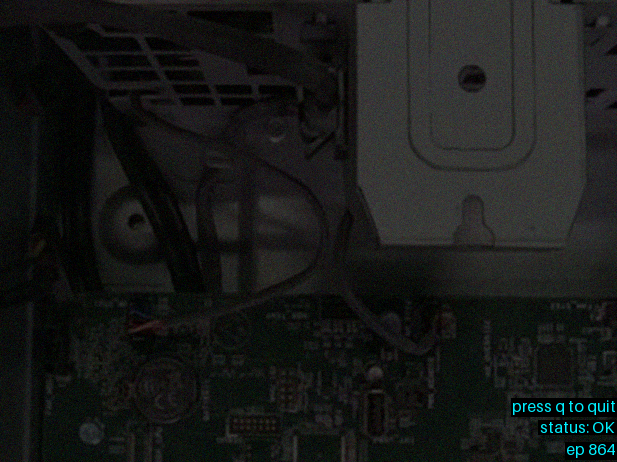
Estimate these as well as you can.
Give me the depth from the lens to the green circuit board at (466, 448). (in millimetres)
228
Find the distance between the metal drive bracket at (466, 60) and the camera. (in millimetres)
157
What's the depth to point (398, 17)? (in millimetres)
158
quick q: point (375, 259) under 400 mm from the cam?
yes
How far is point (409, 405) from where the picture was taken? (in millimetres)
223
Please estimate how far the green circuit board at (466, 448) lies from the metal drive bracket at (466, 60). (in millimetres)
128
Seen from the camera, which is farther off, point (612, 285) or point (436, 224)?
point (612, 285)
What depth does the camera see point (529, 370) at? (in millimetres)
231
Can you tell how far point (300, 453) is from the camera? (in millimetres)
227
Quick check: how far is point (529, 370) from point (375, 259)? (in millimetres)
60
